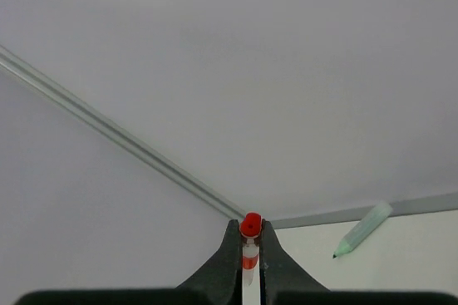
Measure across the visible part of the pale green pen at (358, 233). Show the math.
Actual span ≈ 10.3 cm
Opposite edges: (333, 258), (388, 205)
Apparent span = sqrt((388 - 333)^2 + (258 - 205)^2) = 76 px
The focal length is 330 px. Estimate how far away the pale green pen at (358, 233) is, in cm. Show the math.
Distance from the camera = focal length * actual span / apparent span = 330 * 10.3 / 76 = 44.7 cm
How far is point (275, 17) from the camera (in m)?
0.284
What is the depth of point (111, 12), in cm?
38.0
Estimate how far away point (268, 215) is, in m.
0.729
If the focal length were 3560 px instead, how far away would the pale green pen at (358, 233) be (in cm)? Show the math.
Distance from the camera = focal length * actual span / apparent span = 3560 * 10.3 / 76 = 482.5 cm
